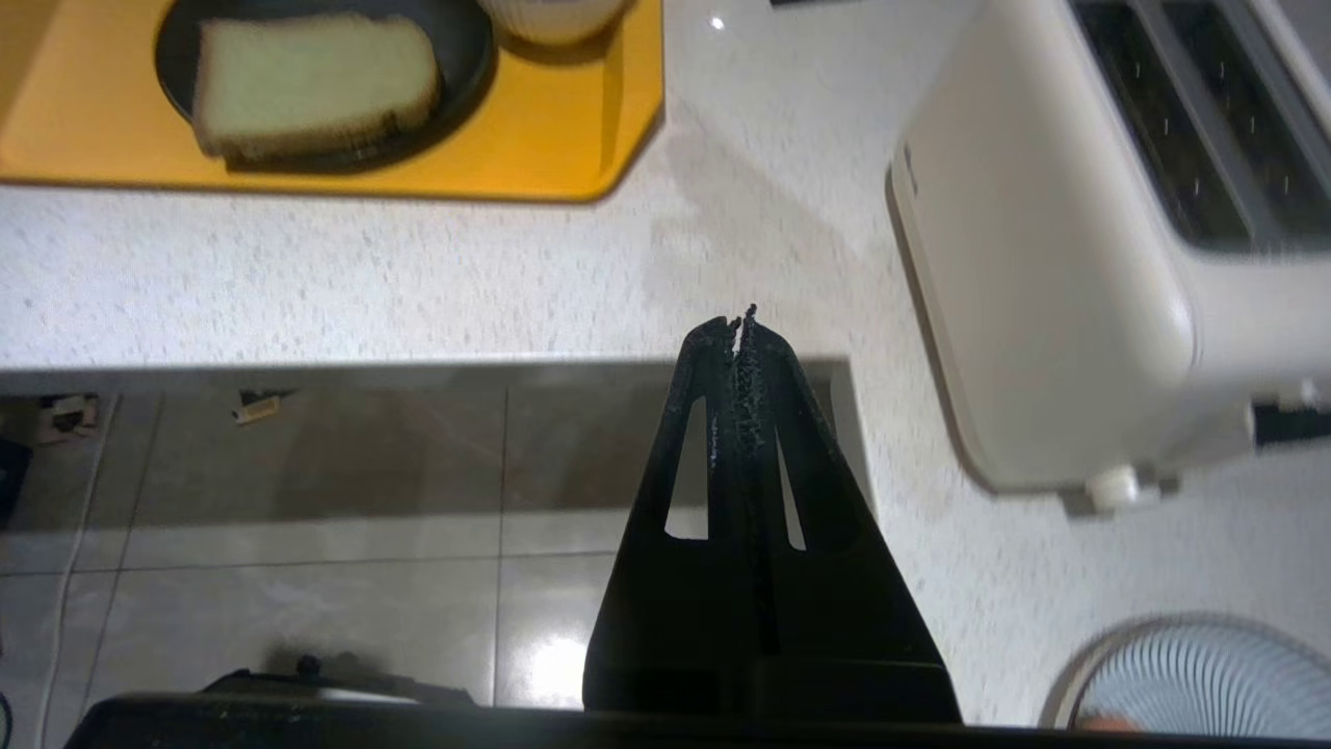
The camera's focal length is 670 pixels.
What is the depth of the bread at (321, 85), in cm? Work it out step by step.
True size ≈ 13.5 cm
Edges: (195, 92), (440, 80)
Size in the image = sqrt((440 - 195)^2 + (92 - 80)^2) = 245 px
Depth = focal length * true size / size in the image = 670 * 13.5 / 245 = 36.9 cm
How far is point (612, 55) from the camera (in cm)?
44.5
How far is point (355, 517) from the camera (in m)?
1.145
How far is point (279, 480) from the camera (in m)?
1.154
